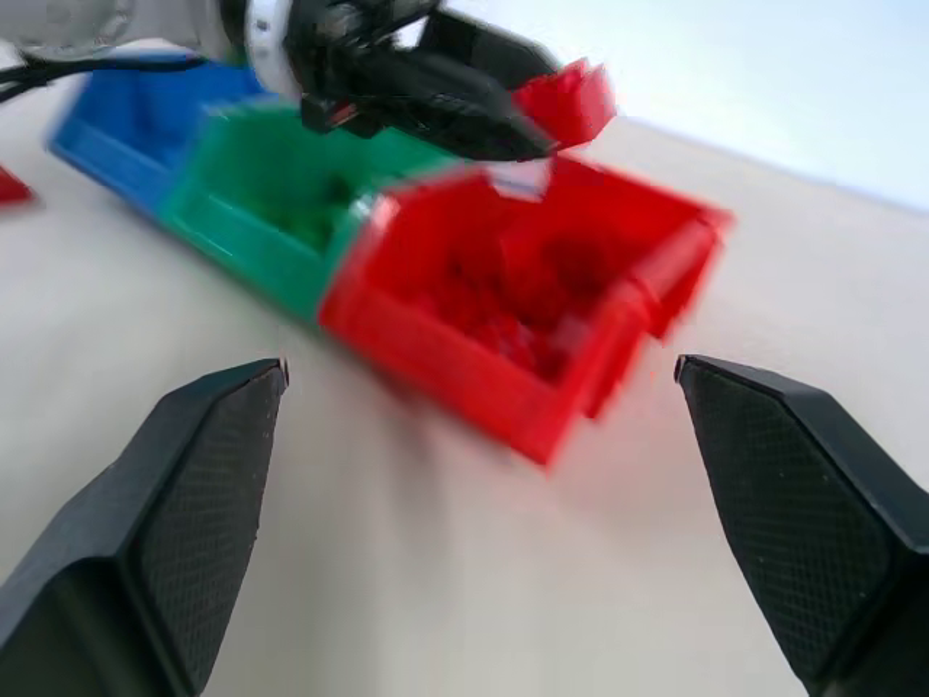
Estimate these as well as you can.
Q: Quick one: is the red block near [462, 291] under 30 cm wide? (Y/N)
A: Y
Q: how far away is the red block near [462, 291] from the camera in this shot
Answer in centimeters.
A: 30.1 cm
